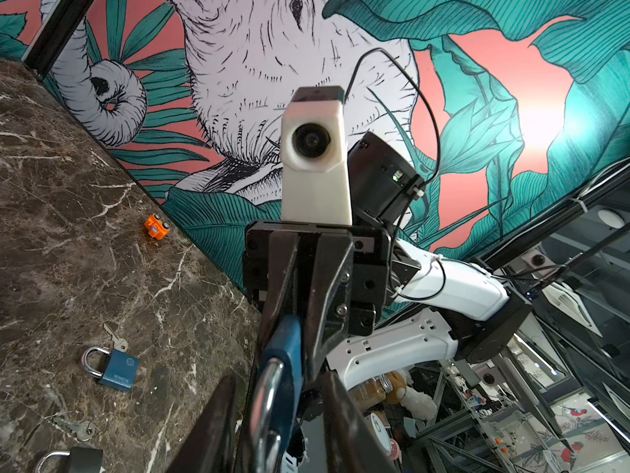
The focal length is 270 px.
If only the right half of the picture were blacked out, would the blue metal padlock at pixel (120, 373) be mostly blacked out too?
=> no
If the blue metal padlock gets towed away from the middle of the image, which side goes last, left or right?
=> right
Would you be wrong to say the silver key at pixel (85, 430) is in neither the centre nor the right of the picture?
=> no
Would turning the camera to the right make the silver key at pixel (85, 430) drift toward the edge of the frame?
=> yes
